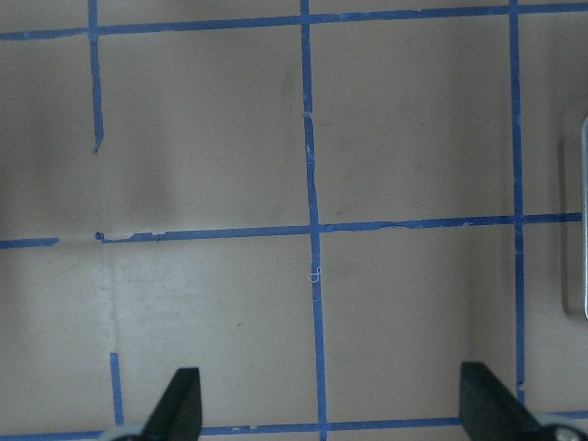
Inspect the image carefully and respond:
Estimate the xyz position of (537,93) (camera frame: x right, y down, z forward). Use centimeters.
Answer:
(27.7, -14.6, 48.8)

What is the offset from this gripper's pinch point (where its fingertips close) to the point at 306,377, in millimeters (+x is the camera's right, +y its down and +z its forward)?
(1, 130, 351)

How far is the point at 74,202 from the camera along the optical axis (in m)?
0.502

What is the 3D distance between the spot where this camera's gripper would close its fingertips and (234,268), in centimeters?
35.4

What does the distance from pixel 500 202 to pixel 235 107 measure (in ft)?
1.068

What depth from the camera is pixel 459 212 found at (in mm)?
498

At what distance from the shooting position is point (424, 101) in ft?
1.608

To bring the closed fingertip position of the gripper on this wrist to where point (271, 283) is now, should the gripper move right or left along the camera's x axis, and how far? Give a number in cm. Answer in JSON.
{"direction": "left", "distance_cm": 4.1}

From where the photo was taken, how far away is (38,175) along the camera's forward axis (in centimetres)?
50.0

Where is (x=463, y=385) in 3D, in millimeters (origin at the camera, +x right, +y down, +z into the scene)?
(55, 55, 141)

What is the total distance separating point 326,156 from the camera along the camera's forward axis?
0.495m

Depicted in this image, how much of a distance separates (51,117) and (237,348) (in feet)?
1.140

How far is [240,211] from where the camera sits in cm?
50.0

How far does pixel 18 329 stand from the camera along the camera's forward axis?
512 millimetres

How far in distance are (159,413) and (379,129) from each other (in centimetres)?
43.0

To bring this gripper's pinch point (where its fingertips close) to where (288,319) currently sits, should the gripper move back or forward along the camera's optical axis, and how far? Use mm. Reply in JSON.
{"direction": "forward", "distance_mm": 347}

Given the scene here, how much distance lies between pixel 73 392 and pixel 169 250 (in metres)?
0.211

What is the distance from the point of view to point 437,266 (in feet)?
1.647

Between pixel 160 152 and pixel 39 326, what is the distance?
256 mm

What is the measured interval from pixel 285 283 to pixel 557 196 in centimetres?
33.2

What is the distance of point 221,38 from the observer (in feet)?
1.602

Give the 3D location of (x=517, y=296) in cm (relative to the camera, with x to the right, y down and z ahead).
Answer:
(26.1, 8.9, 50.3)
